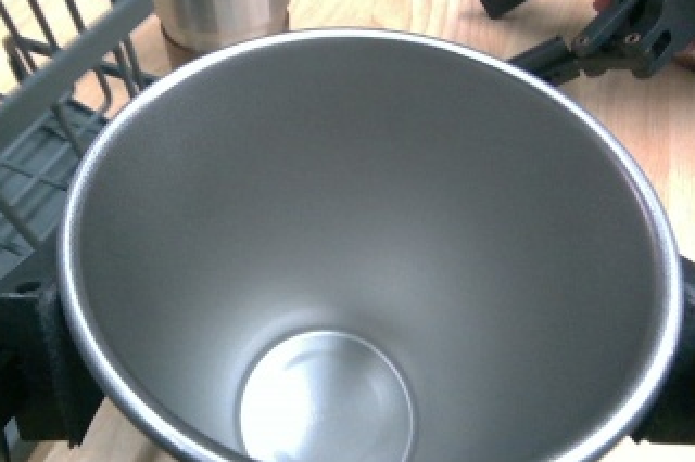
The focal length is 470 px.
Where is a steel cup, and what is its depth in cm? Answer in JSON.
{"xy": [357, 228], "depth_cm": 11.8}
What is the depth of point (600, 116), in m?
0.247
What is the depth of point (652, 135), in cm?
23.8
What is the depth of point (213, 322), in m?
0.109
